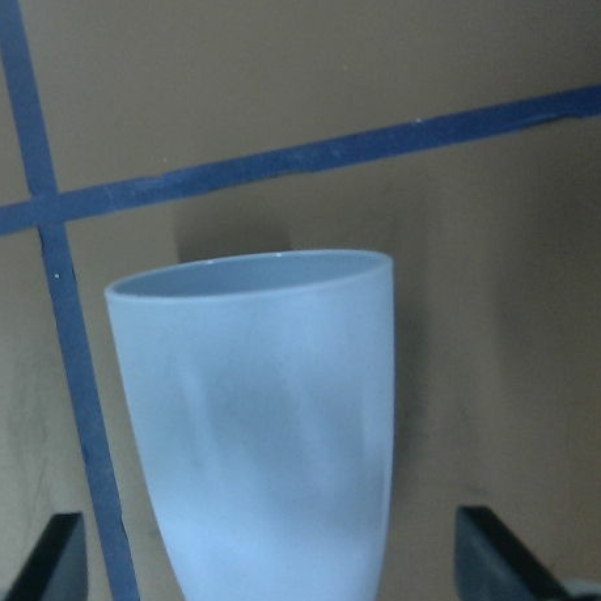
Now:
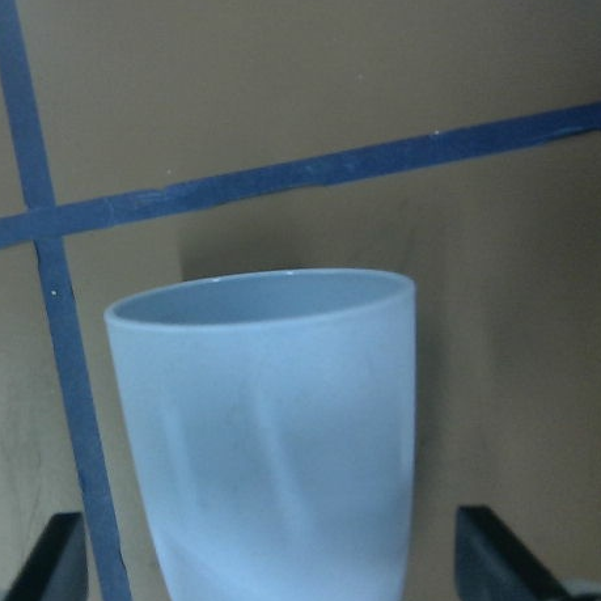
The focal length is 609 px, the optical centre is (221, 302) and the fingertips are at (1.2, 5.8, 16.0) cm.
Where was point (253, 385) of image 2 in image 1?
[242, 352]
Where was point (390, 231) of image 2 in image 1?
[375, 215]
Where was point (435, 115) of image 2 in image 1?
[416, 104]
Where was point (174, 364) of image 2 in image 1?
[170, 335]
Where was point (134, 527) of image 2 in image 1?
[134, 496]
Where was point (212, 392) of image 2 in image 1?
[205, 360]
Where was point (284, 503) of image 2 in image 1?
[274, 469]
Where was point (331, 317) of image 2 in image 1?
[314, 288]
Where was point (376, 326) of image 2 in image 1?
[356, 298]
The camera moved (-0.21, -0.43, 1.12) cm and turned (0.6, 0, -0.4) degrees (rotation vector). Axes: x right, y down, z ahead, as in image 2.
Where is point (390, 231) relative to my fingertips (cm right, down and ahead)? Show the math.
Same point in image 1: (375, 215)
Lens distortion: small
Without the rotation = (375, 215) rotated by (-0.6, 0, 0.4) degrees = (375, 223)
Parallax in x = 375 - 390 = -15 px
Pixels from centre = 375 - 221 = 154 px
Depth = (focal length * move right - pixels from centre * move ahead) / parallax = (609 * (-0.21) - 154 * 1.12) / (-15) = (-127.89 - 172.48) / (-15) = -300.37 / (-15) = 20.0 cm
Right of the camera = (x - centre x) * depth / focal length = (390 - 221) * 20.0 / 609 = 5.6 cm
Down from the camera = (y - centre y) * depth / focal length = (231 - 302) * 20.0 / 609 = -2.3 cm
From the fingertips = (right, down, depth) - fingertips = (5.6, -2.3, 20.0) - (1.2, 5.8, 16.0) = (4.4, -8.1, 4.0) cm
If I closed now, would that point be between the fingertips? no
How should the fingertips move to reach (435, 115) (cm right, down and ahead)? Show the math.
Same point in image 1: (416, 104)
Lens distortion: small
Without the rotation = (416, 104) rotated by (-0.6, 0, 0.4) degrees = (417, 112)
Parallax in x = 417 - 435 = -18 px
Pixels from centre = 417 - 221 = 196 px
Depth = (focal length * move right - pixels from centre * move ahead) / parallax = (609 * (-0.21) - 196 * 1.12) / (-18) = (-127.89 - 219.52) / (-18) = -347.41 / (-18) = 19.3 cm
Right of the camera = (x - centre x) * depth / focal length = (435 - 221) * 19.3 / 609 = 6.8 cm
Down from the camera = (y - centre y) * depth / focal length = (115 - 302) * 19.3 / 609 = -5.9 cm
From the fingertips = (right, down, depth) - fingertips = (6.8, -5.9, 19.3) - (1.2, 5.8, 16.0) = (5.6, -11.7, 3.3) cm
If I closed now, would that point be between the fingertips? no
